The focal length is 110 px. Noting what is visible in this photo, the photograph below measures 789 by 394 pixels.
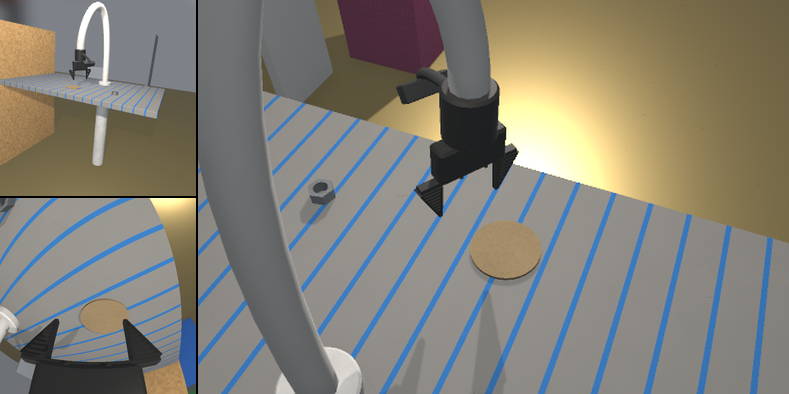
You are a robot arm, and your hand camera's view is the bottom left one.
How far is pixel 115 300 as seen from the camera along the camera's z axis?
18.4 cm

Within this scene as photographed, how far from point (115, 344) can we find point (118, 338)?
0.028m

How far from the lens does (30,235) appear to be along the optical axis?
0.126 metres

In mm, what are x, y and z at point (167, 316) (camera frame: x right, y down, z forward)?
(147, 43, 203)

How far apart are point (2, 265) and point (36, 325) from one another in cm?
16.2

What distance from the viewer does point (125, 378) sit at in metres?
0.065

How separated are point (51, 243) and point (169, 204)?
906mm

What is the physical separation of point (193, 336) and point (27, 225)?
5.149 ft

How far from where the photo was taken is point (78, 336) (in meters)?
0.252

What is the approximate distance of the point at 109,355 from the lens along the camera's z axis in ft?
1.007

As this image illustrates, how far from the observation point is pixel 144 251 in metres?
0.136

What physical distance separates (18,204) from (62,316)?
0.218 m

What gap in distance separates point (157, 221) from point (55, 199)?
13.6cm

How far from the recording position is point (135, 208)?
104mm

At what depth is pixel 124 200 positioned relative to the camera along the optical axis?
0.099m

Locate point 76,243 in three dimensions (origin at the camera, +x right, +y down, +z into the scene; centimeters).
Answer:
(-2.8, -6.9, 13.5)

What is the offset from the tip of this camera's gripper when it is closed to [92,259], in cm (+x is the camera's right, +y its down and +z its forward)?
(0.2, -8.1, 1.5)

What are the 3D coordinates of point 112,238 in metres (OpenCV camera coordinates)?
(0.019, -0.073, 0.130)

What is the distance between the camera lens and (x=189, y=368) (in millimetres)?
706
